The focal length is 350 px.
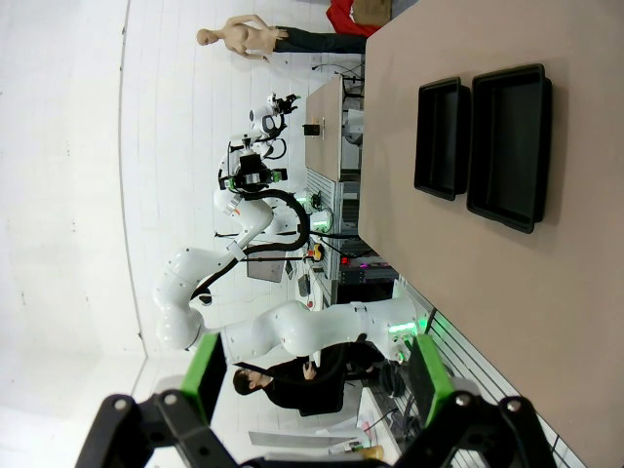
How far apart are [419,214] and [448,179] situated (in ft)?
0.417

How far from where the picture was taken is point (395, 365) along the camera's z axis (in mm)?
1032

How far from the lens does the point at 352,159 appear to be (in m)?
2.617

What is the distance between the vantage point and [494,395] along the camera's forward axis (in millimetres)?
586

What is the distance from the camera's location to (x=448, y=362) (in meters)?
0.774

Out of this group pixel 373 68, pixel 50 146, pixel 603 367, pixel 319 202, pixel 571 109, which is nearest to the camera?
pixel 603 367

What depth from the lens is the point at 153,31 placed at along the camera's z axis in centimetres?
284.6

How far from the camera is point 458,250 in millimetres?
530

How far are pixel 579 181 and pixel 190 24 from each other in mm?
3718

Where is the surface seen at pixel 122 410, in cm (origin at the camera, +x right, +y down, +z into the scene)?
(-5.8, 5.2, 8.7)

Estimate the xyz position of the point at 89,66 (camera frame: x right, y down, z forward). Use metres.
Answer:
(-2.334, -1.839, 2.778)

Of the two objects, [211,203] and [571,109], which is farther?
[211,203]

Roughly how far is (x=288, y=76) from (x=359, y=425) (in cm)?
314.9

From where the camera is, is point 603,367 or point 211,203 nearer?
point 603,367

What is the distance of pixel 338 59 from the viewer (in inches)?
128.70

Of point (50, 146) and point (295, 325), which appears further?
point (50, 146)

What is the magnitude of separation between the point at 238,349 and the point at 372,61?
2.793ft

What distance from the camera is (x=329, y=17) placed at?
2.699 m

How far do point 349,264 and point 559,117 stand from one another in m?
2.003

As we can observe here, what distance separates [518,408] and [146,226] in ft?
12.263

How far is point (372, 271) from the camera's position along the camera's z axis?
2210 millimetres

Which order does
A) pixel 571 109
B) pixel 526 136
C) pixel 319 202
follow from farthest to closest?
1. pixel 319 202
2. pixel 526 136
3. pixel 571 109

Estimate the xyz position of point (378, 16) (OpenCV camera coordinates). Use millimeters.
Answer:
(578, -1978, 2558)
